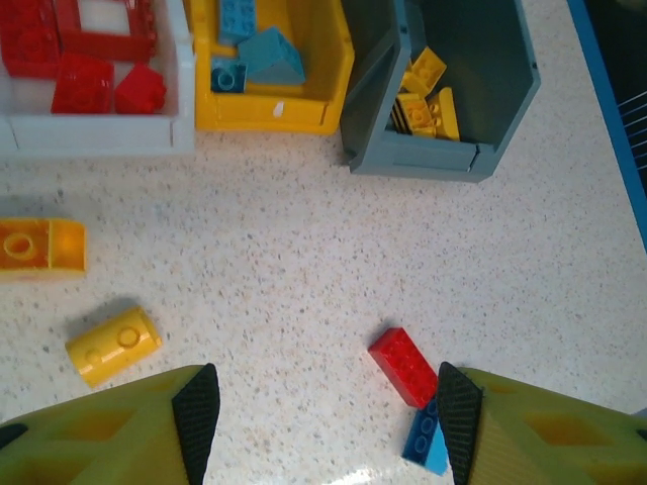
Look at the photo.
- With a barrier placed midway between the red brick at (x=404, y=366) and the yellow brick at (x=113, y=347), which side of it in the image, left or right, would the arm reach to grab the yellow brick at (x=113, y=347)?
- Left.
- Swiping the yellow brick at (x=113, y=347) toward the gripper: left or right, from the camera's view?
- Right.
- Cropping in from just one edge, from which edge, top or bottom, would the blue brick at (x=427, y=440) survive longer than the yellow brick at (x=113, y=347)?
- Top.
